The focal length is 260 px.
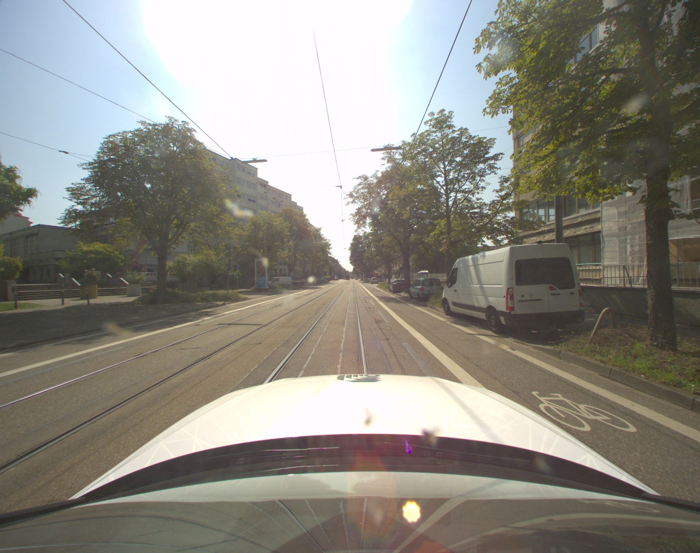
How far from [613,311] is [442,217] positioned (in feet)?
29.5

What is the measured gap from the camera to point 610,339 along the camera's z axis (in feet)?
16.4

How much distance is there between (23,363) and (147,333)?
8.58 ft

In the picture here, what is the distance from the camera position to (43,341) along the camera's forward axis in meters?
6.95

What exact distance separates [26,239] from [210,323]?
50.0 m

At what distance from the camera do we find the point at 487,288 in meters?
7.89

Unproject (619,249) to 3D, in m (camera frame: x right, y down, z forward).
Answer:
(17.42, -1.64, 17.24)

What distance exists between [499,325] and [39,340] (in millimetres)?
12387

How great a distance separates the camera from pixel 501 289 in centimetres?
722

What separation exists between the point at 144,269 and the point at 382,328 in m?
34.3

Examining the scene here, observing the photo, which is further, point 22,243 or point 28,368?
point 22,243

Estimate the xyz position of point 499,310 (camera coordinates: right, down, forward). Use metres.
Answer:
(3.98, 0.96, 7.22)

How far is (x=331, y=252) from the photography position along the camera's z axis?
74.5m

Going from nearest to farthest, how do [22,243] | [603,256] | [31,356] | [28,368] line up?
[28,368] → [31,356] → [603,256] → [22,243]

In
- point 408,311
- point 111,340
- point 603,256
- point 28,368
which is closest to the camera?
point 28,368

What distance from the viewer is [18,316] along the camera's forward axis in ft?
33.1

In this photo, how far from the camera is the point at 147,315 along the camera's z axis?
1132 centimetres

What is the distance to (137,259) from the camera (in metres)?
34.0

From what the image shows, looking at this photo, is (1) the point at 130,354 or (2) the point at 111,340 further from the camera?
(2) the point at 111,340

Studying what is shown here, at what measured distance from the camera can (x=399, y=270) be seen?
73339 mm

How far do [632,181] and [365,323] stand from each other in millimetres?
7087

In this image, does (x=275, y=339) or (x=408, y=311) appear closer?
(x=275, y=339)

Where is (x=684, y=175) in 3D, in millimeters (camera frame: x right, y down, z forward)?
(7399, -2207, 5874)
